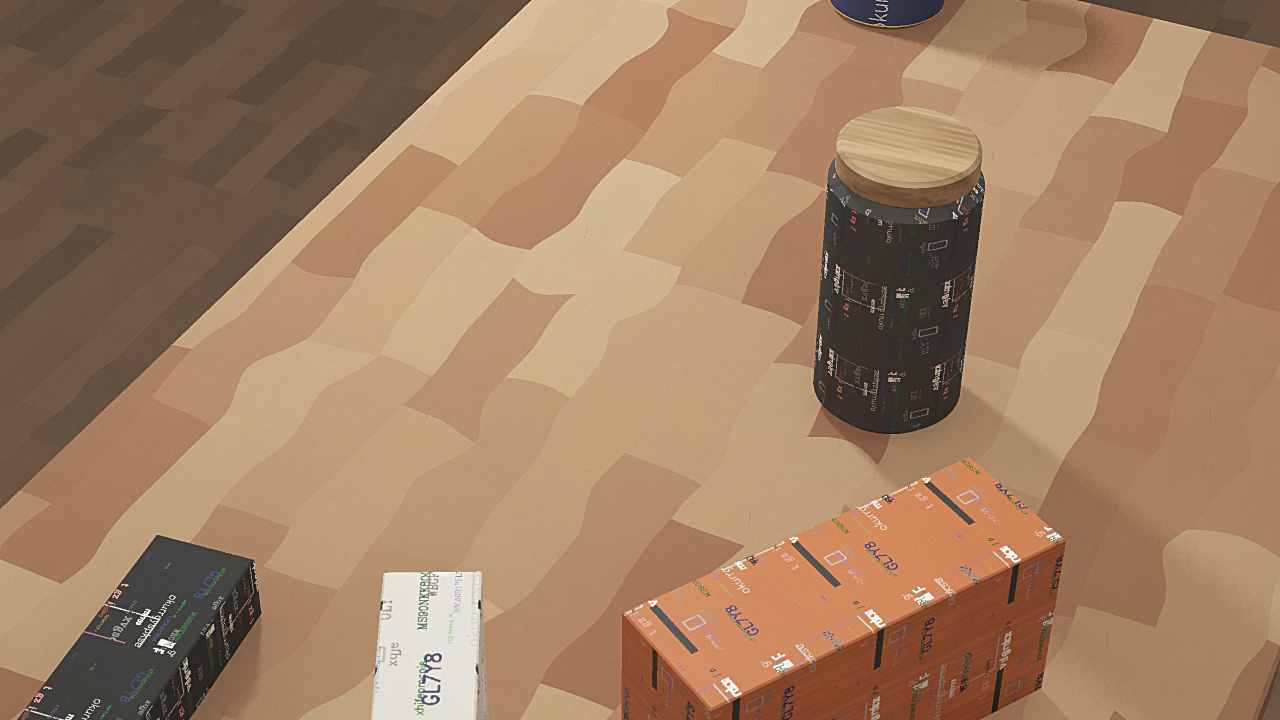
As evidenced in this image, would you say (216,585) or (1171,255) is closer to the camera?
(216,585)

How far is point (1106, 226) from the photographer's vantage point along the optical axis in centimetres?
131.1

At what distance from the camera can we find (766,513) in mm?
1122

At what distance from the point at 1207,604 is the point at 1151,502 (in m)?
0.071

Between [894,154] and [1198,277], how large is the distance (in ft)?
0.871

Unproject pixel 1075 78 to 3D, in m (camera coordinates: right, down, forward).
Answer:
(0.266, -0.172, 1.433)

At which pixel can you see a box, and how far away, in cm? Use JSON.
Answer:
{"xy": [860, 616], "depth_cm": 94.1}

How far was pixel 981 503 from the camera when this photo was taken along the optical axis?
0.994 meters

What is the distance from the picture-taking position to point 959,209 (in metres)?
1.088

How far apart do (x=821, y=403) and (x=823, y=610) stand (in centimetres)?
24.7

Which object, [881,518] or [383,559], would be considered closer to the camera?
[881,518]

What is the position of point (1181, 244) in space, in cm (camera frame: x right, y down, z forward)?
(30.0, -6.4, 129.8)

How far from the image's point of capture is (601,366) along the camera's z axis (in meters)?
1.209

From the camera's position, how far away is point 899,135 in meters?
1.103

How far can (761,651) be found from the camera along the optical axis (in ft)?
3.035

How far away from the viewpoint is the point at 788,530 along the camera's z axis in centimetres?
111.3

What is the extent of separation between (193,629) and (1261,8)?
2.605 meters
